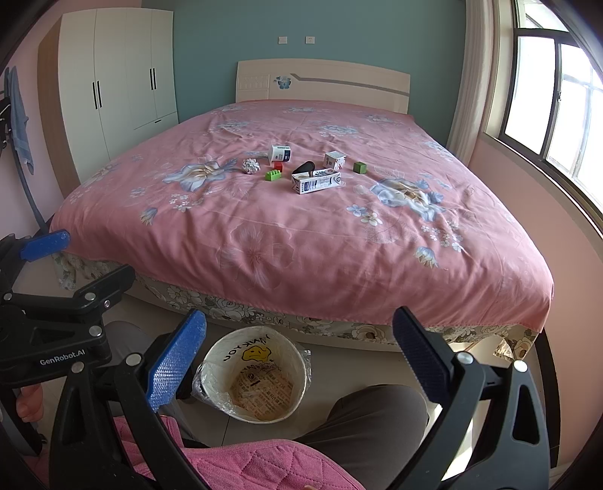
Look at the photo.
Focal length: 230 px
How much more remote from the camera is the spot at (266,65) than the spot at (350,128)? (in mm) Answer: 670 millimetres.
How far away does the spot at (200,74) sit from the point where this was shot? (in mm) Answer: 1991 millimetres.
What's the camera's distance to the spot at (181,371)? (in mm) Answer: 84 millimetres.
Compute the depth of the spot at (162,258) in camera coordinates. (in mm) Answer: 463 millimetres.
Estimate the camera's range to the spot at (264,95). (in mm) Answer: 2050 millimetres.
